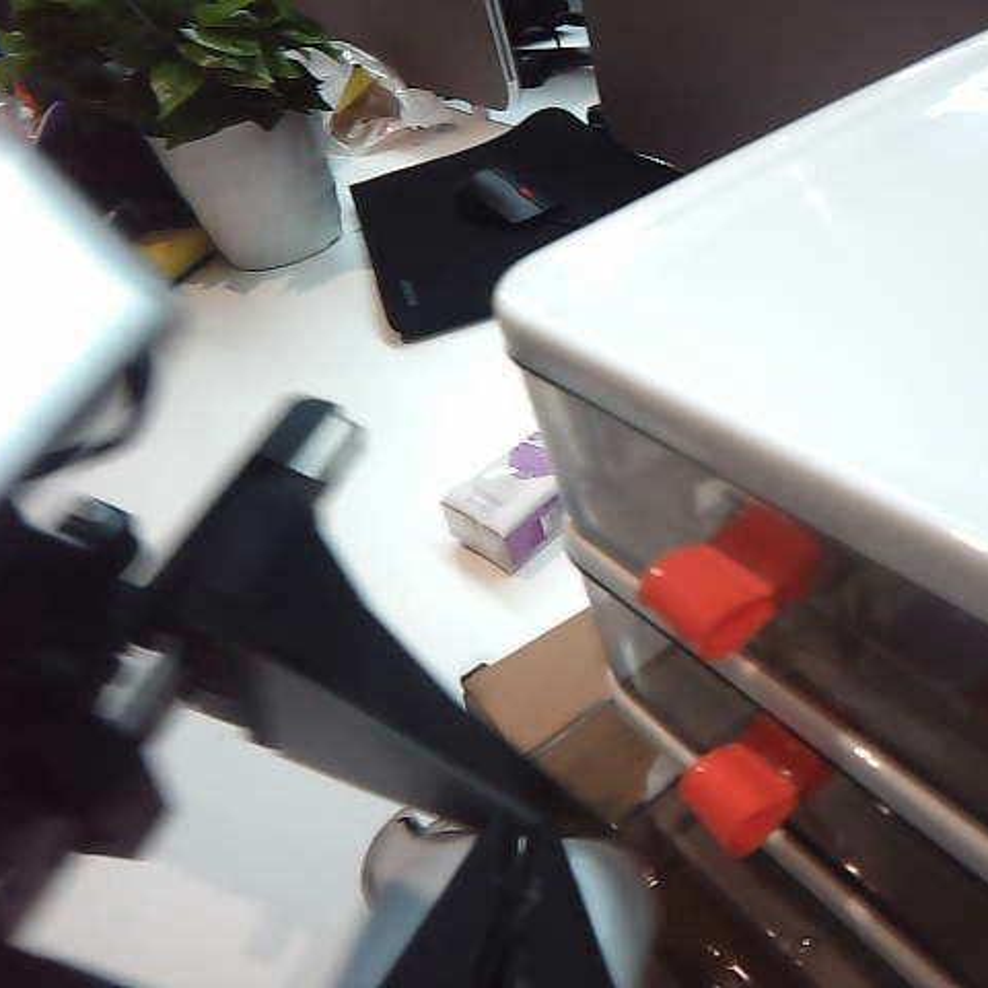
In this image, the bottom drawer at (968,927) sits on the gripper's right.
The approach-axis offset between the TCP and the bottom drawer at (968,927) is 3 cm.
